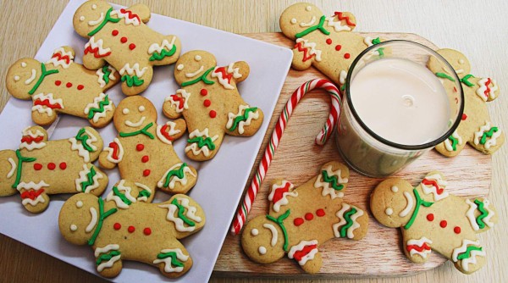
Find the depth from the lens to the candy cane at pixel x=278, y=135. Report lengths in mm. 508 millimetres
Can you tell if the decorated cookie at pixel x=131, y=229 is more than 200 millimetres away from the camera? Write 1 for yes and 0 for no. 1
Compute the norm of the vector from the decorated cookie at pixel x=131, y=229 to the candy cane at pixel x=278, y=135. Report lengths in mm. 126 millimetres
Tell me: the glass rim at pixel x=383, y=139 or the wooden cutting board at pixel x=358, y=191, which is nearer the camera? the glass rim
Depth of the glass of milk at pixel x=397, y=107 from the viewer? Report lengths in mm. 461 millimetres
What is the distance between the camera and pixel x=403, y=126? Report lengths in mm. 457 millimetres
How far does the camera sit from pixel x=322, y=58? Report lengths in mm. 539 millimetres
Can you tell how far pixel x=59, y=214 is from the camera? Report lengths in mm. 478 millimetres
